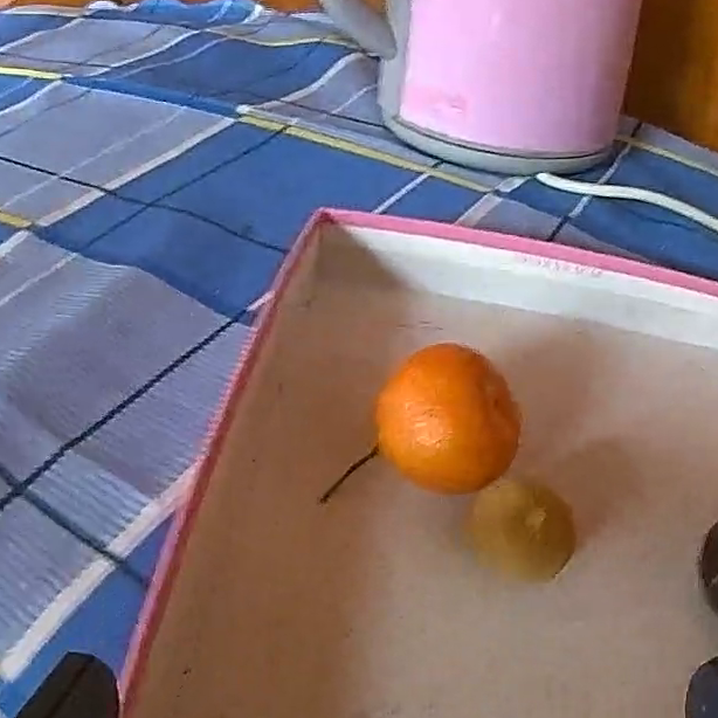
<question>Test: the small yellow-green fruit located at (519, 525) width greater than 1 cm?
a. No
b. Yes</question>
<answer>b.</answer>
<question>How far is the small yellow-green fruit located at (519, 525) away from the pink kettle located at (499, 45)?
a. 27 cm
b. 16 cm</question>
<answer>a.</answer>
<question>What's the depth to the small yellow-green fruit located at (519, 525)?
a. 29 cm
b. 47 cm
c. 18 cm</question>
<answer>c.</answer>
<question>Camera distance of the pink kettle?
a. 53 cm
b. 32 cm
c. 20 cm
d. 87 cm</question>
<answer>b.</answer>
